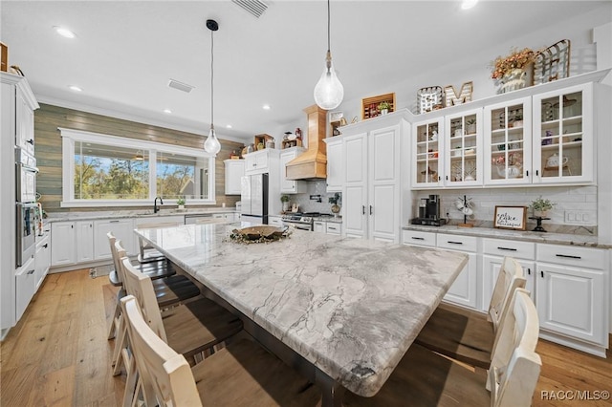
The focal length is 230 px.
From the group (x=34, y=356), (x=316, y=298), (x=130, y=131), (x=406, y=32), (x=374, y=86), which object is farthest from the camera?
(x=130, y=131)

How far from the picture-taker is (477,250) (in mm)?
2324

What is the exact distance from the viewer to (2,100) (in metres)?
2.01

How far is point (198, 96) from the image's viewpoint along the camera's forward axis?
3.80 metres

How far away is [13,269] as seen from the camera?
6.85ft

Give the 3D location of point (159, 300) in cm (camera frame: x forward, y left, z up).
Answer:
(141, 90, -60)

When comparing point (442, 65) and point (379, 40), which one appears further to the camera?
point (442, 65)

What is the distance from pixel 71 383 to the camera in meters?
1.56

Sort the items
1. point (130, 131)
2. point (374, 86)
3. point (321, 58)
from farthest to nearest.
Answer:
point (130, 131) > point (374, 86) > point (321, 58)

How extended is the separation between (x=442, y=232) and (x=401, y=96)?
2.10 metres

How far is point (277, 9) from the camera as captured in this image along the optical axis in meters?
2.07

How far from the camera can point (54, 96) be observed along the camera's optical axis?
3.76 metres

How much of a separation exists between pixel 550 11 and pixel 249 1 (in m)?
2.76

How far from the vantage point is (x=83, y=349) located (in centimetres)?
191

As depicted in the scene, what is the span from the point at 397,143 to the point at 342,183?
0.97m

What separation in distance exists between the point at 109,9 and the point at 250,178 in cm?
339

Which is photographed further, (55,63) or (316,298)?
(55,63)

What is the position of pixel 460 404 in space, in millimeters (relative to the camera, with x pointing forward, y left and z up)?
(729, -492, -641)

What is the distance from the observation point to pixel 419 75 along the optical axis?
10.5 ft

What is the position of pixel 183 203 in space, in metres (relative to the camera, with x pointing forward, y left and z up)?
(5.23, 2.81, -0.01)

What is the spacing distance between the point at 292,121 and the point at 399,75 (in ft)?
8.12

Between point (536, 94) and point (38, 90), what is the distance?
21.3 ft
